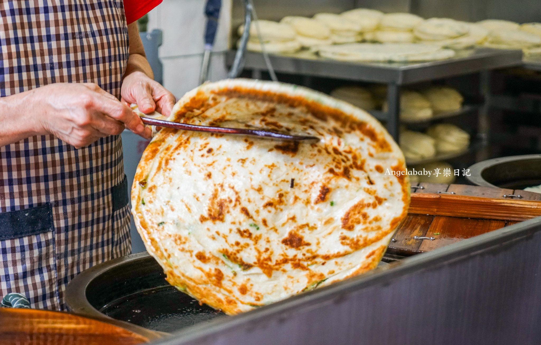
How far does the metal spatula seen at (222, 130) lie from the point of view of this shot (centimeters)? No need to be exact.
That's 97 cm.
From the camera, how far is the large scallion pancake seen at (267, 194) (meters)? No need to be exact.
I'd estimate 1.06 m.
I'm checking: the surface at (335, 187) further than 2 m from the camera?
nope
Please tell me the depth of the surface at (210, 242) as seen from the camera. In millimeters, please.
Roughly 1057 mm from the viewpoint.
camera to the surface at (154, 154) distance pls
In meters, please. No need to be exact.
The camera is 1.09 m from the surface at (154, 154).
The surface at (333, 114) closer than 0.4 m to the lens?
nope
